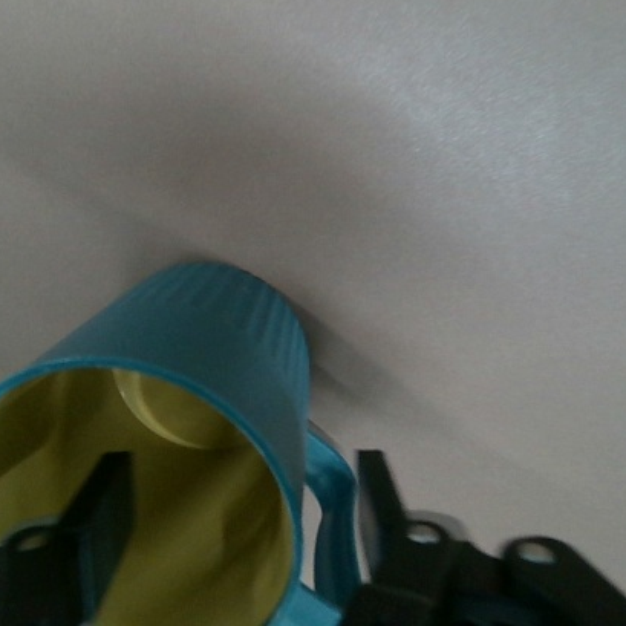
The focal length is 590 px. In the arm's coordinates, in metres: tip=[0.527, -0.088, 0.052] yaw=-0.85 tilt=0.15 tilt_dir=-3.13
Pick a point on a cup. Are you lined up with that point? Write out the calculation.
Cup: pixel (190, 412)
Spot straight below the gripper: (264, 393)
Gap right in the image ~ -0.027 m
Gap up in the image ~ -0.007 m
Image right, in the arm's axes = (cos(yaw), sin(yaw)) = (cos(-0.85), sin(-0.85)) = (0.660, -0.751)
Image up, in the arm's axes = (-sin(yaw), cos(yaw)) = (0.751, 0.660)
Move = gap right * image right + gap up * image up = -0.027 * (0.660, -0.751) + (-0.007) * (0.751, 0.660) = (-0.023, 0.016) m
New position = tip + move = (0.527, -0.088) + (-0.023, 0.016) = (0.504, -0.072) m
Length of the move = sqrt((-0.023)**2 + 0.016**2) = 0.028 m
Lined up (within 0.02 m)? 0.028 >= 0.02, so no
